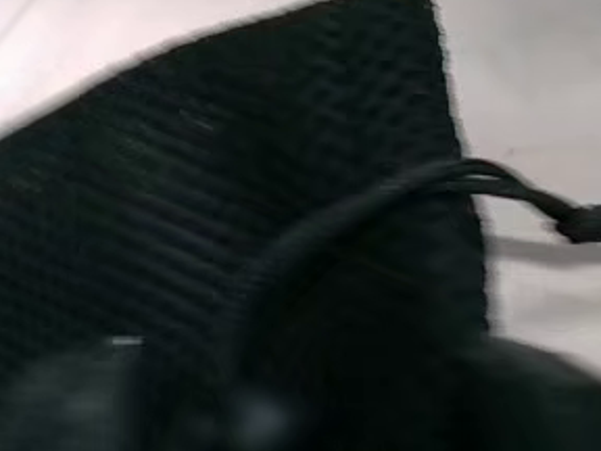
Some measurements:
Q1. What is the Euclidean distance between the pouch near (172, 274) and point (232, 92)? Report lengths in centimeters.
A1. 3.0

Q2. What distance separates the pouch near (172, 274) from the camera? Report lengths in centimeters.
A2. 11.6

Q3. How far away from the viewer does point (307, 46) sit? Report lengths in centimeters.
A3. 12.4

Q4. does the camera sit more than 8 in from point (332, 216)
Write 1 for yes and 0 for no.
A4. 0

